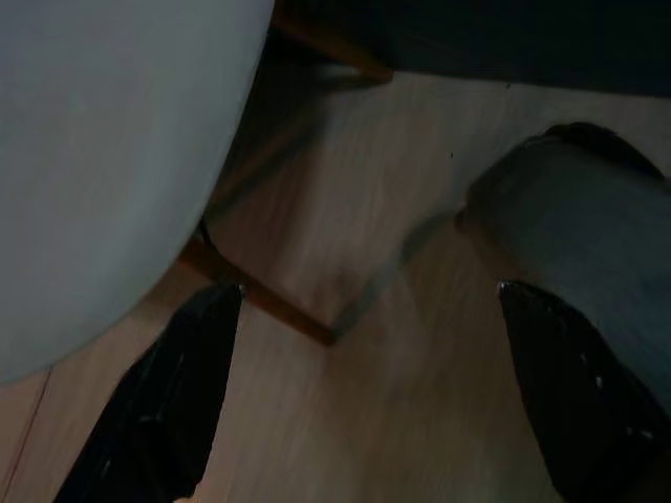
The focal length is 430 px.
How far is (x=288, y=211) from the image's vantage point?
1.965 feet

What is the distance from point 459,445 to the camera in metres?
0.458

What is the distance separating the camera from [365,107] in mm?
569

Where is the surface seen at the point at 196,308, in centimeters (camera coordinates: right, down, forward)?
(-3.0, 1.2, 8.9)

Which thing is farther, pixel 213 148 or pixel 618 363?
pixel 213 148

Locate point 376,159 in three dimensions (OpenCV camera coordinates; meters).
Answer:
(0.050, -0.119, 0.566)

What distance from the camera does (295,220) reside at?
1.941 ft

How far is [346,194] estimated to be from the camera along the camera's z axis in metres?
0.575

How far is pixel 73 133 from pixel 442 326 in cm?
41.1

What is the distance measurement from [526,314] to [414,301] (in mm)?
422

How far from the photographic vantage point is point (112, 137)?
188 millimetres

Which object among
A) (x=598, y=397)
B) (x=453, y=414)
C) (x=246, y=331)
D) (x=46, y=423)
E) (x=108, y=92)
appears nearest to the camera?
(x=598, y=397)

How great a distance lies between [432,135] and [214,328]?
0.506 metres

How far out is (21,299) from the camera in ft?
0.630

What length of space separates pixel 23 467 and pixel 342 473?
0.585m

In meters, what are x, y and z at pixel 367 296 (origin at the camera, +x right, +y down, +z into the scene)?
(0.035, 0.058, 0.535)

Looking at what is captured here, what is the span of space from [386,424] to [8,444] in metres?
0.687

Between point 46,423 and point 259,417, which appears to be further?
point 46,423

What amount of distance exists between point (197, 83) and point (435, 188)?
392 millimetres

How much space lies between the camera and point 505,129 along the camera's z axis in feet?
1.682

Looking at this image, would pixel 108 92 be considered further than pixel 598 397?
Yes

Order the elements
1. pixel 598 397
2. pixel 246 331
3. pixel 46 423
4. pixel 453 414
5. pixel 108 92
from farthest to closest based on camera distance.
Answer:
pixel 46 423, pixel 246 331, pixel 453 414, pixel 108 92, pixel 598 397

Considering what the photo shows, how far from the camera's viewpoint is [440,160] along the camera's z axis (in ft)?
1.766
